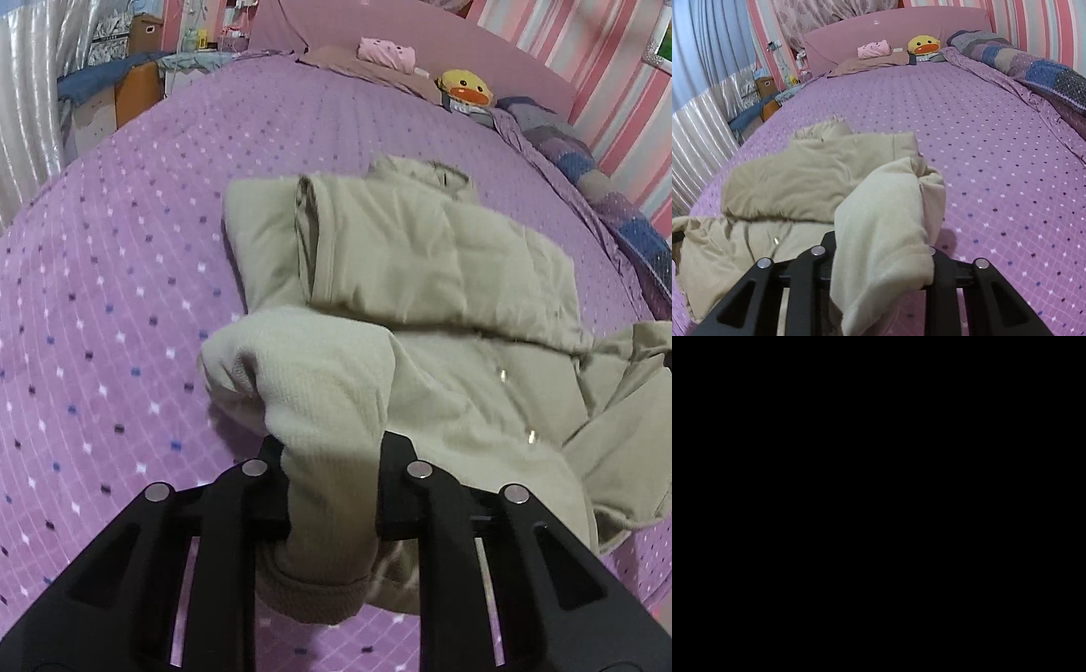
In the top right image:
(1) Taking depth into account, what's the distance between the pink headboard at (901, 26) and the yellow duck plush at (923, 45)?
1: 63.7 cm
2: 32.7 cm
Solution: 2: 32.7 cm
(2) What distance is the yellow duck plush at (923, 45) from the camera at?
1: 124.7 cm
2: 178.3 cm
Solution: 1: 124.7 cm
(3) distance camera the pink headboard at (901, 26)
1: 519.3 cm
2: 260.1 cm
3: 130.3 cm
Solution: 3: 130.3 cm
